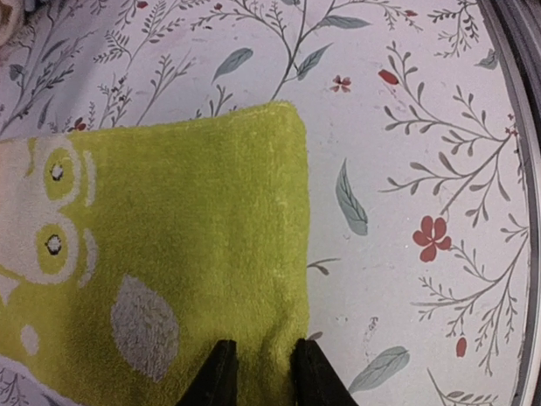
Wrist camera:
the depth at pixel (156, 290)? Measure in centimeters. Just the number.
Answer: 10.1
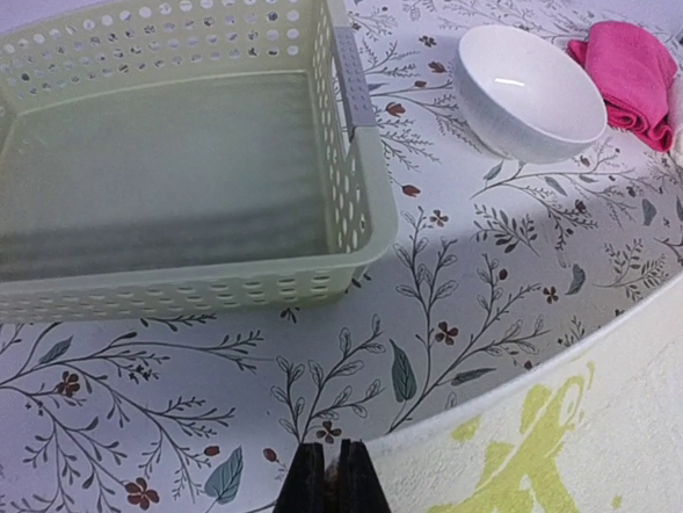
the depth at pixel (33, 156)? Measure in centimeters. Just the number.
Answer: 23.8
